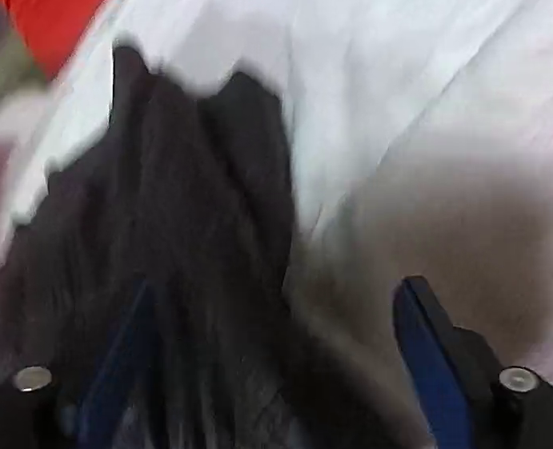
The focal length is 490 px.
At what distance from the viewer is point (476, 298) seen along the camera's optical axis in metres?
0.142

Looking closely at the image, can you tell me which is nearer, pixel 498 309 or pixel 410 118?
pixel 498 309

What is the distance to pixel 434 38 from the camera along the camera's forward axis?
18.4 centimetres

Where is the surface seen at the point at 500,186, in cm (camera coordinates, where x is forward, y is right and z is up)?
(14.7, 7.2, 1.0)

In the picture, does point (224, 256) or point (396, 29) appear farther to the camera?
point (396, 29)

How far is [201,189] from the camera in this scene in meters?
0.176

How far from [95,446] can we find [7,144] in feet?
2.147

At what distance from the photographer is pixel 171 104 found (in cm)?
21.1

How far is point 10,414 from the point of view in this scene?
6.9 cm

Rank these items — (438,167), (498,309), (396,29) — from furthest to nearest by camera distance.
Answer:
(396,29)
(438,167)
(498,309)

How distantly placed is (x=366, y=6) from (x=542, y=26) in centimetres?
9.5

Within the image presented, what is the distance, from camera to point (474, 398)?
0.251ft

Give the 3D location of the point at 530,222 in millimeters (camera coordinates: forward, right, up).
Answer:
(136, 77, -2)

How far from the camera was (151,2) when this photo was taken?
0.465 m

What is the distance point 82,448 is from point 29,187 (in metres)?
0.547

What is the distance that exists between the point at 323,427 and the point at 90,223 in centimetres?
17.1

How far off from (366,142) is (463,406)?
0.439 feet

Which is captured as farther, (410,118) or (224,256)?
(410,118)

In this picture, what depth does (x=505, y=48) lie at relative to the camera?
15.8 cm

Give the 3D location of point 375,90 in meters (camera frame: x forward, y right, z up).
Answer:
(0.199, 0.042, 0.055)

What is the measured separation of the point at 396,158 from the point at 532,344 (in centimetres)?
8.7

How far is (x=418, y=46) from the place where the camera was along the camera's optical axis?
0.622ft

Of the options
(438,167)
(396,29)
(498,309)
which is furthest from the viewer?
(396,29)
